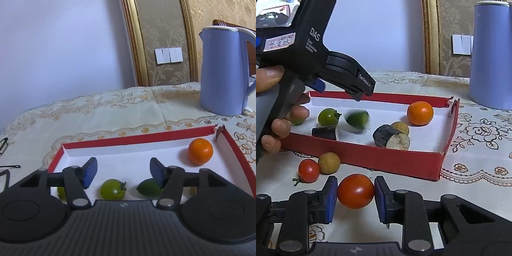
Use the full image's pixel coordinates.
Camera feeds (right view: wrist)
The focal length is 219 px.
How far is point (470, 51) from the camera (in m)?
0.840
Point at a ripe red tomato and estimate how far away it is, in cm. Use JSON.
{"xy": [356, 191], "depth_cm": 12.3}
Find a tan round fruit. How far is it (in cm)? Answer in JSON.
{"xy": [329, 163], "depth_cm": 24.9}
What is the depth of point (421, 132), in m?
0.328
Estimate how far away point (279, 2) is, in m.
0.153
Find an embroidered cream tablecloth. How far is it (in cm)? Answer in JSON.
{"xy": [504, 183], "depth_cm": 19.6}
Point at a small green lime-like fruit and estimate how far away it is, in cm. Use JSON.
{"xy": [358, 119], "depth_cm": 33.6}
